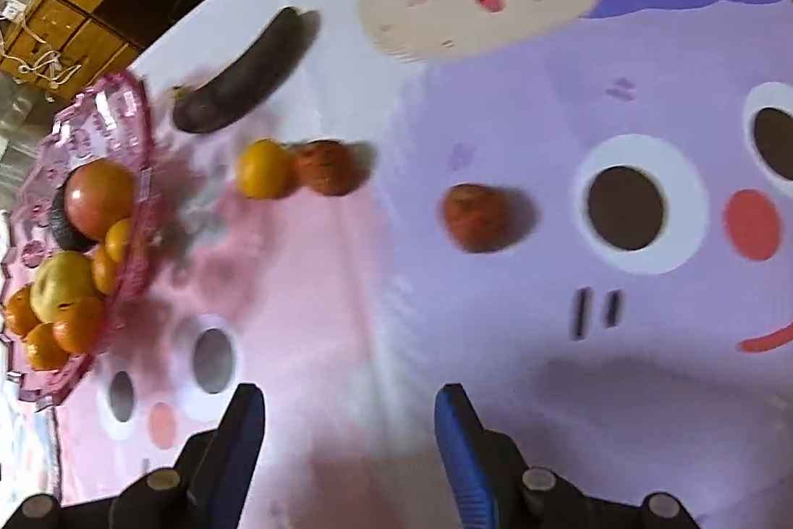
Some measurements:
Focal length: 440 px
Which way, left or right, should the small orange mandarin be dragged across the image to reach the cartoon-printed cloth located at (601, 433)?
right

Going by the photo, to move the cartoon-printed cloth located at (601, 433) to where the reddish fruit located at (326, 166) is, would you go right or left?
left

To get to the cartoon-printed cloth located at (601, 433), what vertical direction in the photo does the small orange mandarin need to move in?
down

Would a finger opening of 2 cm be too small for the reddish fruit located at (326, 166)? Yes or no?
Yes.

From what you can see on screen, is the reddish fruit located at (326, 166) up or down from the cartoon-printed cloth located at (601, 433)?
up

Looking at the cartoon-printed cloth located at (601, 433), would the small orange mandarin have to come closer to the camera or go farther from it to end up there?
closer

